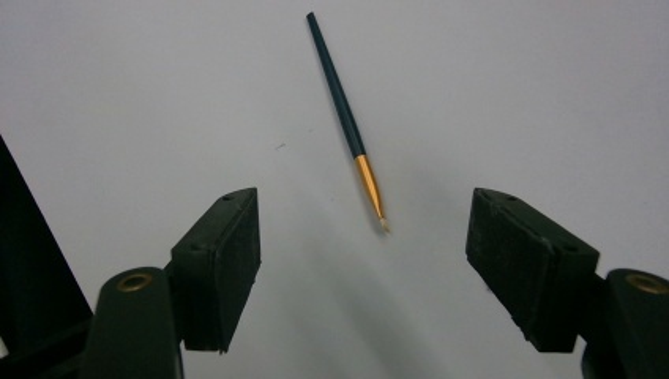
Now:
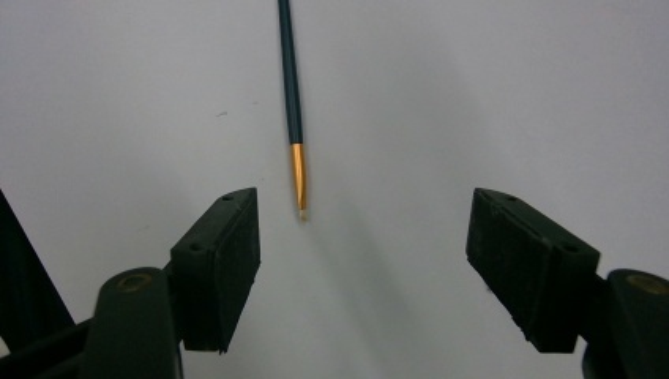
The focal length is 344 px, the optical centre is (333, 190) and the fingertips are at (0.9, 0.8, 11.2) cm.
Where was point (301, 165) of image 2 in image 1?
[370, 176]
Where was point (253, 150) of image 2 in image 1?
[317, 172]
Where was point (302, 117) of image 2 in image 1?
[359, 131]
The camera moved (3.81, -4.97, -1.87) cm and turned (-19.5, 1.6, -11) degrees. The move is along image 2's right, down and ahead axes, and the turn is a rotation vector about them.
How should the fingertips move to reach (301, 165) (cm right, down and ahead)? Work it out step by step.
In image 1: (370, 176)
Lens distortion: small
Without the rotation = (370, 176) rotated by (19.5, -1.6, 11) degrees = (377, 60)
Disparity in y = 60 − 165 = -105 px
Pixels from centre = 60 − 190 = -130 px
Depth = (focal length × move down − pixels from centre × move ahead) ÷ disparity = (344 × (-4.97) − (-130) × (-1.87)) ÷ (-105) = (-1709.68 − 243.1) ÷ (-105) = -1952.78 ÷ (-105) = 18.6 cm
Right of the camera = (x − centre x) × depth ÷ focal length = (301 − 333) × 18.6 ÷ 344 = -1.7 cm
Down from the camera = (y − centre y) × depth ÷ focal length = (165 − 190) × 18.6 ÷ 344 = -1.4 cm
From the fingertips = (right, down, depth) − fingertips = (-1.7, -1.4, 18.6) − (0.9, 0.8, 11.2) = (-2.6, -2.2, 7.4) cm
If I closed now, would that point be between the fingertips? no
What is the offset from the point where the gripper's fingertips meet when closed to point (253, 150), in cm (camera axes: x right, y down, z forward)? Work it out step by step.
In image 1: (317, 172)
Lens distortion: small
Without the rotation = (317, 172) rotated by (19.5, -1.6, 11) degrees = (322, 44)
Disparity in y = 44 − 150 = -106 px
Pixels from centre = 44 − 190 = -146 px
Depth = (focal length × move down − pixels from centre × move ahead) ÷ disparity = (344 × (-4.97) − (-146) × (-1.87)) ÷ (-106) = (-1709.68 − 273.02) ÷ (-106) = -1982.7 ÷ (-106) = 18.7 cm
Right of the camera = (x − centre x) × depth ÷ focal length = (253 − 333) × 18.7 ÷ 344 = -4.3 cm
Down from the camera = (y − centre y) × depth ÷ focal length = (150 − 190) × 18.7 ÷ 344 = -2.2 cm
From the fingertips = (right, down, depth) − fingertips = (-4.3, -2.2, 18.7) − (0.9, 0.8, 11.2) = (-5.2, -3.0, 7.5) cm
If I closed now, would that point be between the fingertips? no
